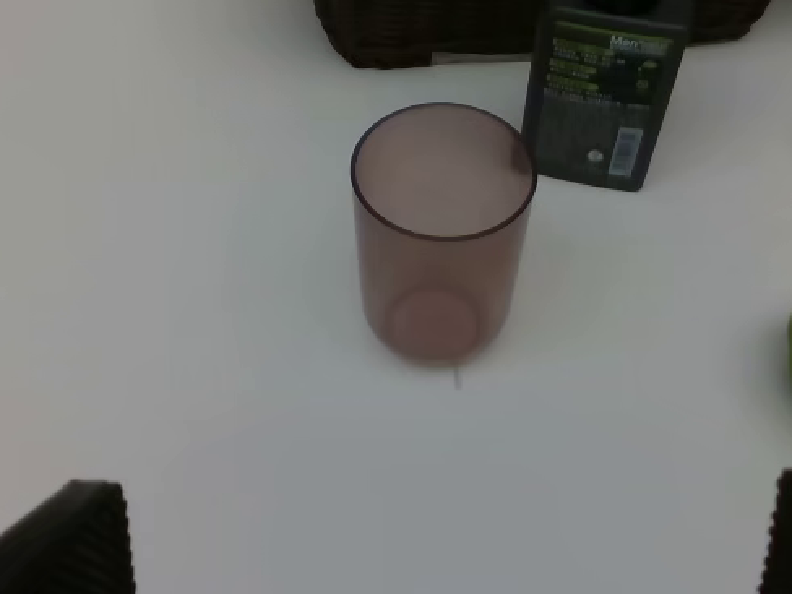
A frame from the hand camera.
Counting only the direction the gripper points, the mauve cup at pixel 443,174 is ahead of the jaw tips by 0.27 m.
